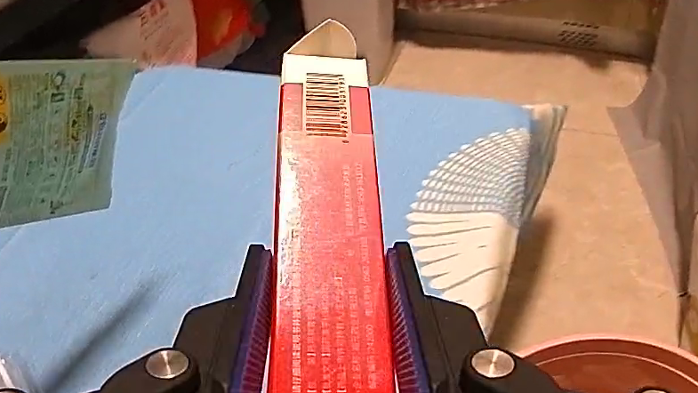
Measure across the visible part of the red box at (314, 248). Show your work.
Physical size ~ 2.5 cm
Edges: (273, 248), (384, 248)
Size in pixels = 384 - 273 = 111 px
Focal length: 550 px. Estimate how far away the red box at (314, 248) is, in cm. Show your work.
Depth = focal length * physical size / size in pixels = 550 * 2.5 / 111 = 12.4 cm
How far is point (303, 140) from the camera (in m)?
0.142
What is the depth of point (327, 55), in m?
0.165
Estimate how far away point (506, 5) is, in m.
1.260
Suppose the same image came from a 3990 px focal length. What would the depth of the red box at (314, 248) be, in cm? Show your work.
Depth = focal length * physical size / size in pixels = 3990 * 2.5 / 111 = 89.9 cm
